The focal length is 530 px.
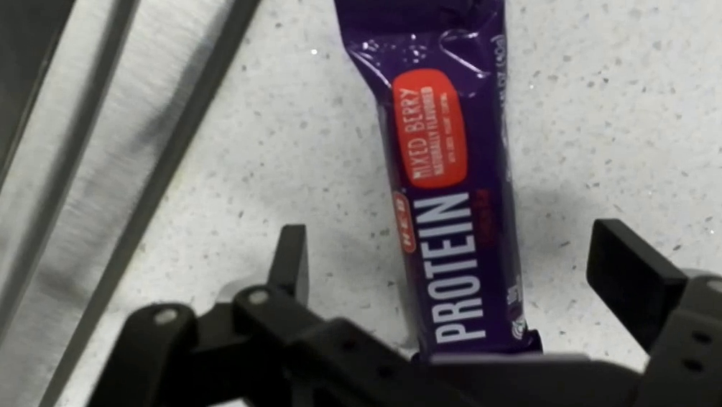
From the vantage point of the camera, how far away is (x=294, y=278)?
12.9 cm

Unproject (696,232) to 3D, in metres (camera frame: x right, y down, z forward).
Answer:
(0.126, 0.011, 0.202)

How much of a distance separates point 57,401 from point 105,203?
0.10m

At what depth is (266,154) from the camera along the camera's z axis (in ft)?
0.61

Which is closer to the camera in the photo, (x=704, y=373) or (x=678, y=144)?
(x=704, y=373)

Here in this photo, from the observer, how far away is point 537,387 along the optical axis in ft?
0.30

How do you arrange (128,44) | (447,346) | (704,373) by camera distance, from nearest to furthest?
(704,373) < (128,44) < (447,346)

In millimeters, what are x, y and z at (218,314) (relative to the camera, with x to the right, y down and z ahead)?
(-32, 25, 119)

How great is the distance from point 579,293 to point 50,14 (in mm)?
293

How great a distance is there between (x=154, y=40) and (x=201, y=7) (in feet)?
0.06

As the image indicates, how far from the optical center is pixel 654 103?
7.17 inches

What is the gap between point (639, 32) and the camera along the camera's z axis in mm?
173

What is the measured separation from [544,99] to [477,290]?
69mm

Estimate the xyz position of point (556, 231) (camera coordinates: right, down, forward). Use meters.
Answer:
(0.073, 0.011, 0.200)

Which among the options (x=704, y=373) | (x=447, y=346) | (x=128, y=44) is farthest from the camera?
(x=447, y=346)

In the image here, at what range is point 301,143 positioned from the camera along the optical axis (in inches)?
7.31

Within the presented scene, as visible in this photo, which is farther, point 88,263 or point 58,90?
point 88,263

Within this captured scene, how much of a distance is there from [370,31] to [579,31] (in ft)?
0.23

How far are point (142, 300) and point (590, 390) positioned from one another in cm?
17.4

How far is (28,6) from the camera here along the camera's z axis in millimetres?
273

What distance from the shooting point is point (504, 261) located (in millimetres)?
175

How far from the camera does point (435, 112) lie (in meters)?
0.15
